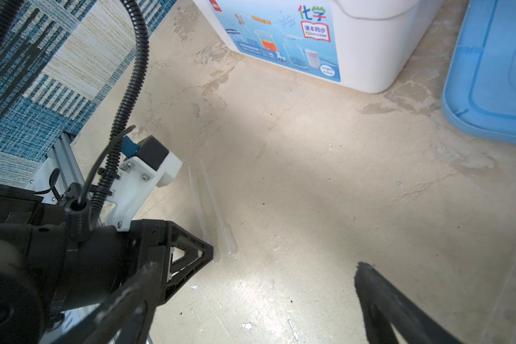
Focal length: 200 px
### The blue lid seen at (494, 99) is the target. How far do I shift sideways and vertically to align in centimeters?
Right by 21.8 cm, up by 5.4 cm.

### Per the end effector's camera, does it need to go up or down to point at the white bin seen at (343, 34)?
Up.

### side-to-side offset of the white bin from fingertips
In centimeters, please.
Right by 7.5 cm.

### How much reach is still needed along the approach axis to get level with the white bin in centimeters?
~13.6 cm.

### What depth does the camera see the blue lid seen at (494, 99) at in centimeters?
~18.3 cm.

